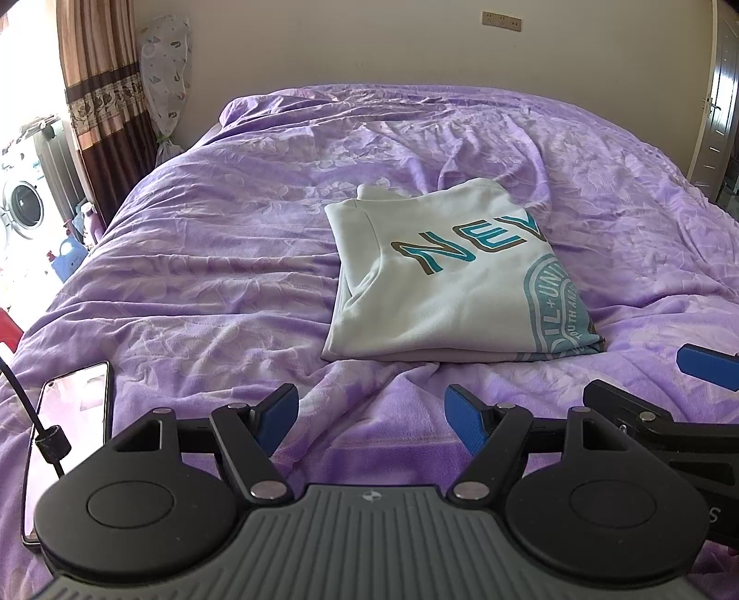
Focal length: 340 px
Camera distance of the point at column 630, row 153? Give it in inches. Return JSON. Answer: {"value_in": 26.0}
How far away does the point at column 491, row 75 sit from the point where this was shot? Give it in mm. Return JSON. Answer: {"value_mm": 1615}
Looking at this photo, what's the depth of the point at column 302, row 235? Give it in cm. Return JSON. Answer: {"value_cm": 41.4}
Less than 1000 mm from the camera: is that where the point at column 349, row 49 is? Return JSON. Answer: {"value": false}
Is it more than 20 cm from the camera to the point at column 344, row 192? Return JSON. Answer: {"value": true}
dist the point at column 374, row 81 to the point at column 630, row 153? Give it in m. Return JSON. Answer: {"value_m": 1.494}
